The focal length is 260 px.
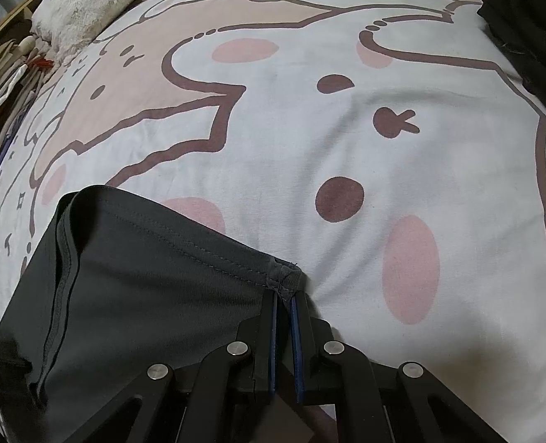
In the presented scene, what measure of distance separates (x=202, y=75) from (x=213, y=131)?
74mm

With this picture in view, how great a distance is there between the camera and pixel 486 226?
96 millimetres

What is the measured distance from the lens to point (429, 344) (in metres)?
0.09

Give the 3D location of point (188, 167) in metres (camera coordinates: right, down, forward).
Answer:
(-0.051, -0.033, 0.148)

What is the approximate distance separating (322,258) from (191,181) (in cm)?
8.6

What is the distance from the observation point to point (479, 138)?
0.369 ft

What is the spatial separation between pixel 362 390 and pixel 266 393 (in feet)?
0.09

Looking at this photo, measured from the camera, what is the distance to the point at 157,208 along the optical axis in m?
0.13

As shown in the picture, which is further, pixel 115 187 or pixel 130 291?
pixel 115 187

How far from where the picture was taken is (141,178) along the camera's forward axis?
6.08 inches

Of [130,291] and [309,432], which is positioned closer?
[309,432]

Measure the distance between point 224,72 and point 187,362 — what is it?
20.1cm

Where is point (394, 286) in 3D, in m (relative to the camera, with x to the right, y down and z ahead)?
(0.052, 0.028, 0.099)

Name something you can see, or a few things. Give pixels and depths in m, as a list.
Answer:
- bed cover [364,135]: 0.130 m

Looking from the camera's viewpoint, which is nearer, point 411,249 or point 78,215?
point 411,249

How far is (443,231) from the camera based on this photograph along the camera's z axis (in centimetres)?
10.2

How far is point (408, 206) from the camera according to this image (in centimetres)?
11.0

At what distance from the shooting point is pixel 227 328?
10.7cm
